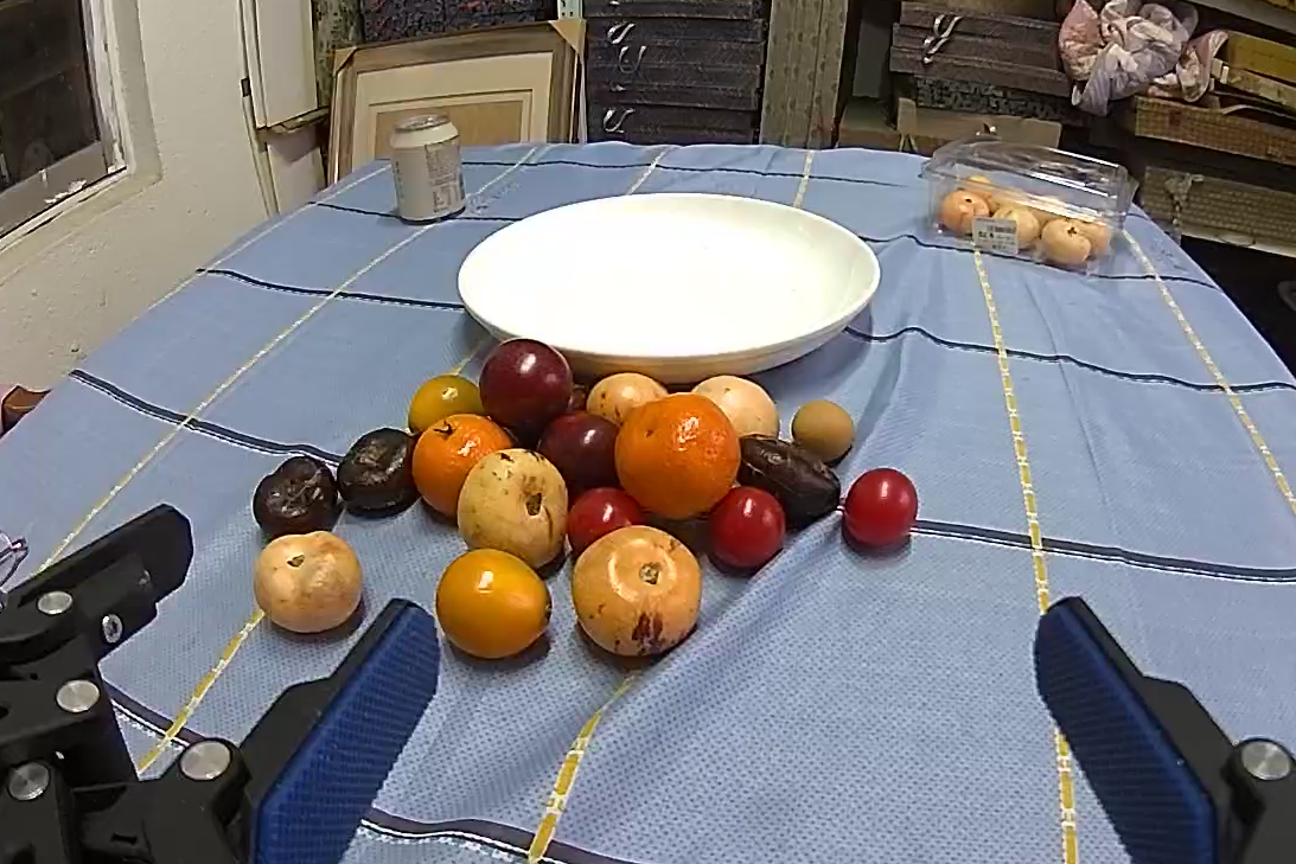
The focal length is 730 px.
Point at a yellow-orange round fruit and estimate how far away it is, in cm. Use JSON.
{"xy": [676, 449], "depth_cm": 26.3}
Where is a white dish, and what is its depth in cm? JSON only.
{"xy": [683, 288], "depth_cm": 47.5}
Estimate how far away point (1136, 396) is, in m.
0.39
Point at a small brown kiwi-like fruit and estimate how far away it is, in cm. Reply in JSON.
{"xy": [374, 475], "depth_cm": 29.0}
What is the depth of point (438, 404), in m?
0.32
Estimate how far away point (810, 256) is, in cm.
48.9
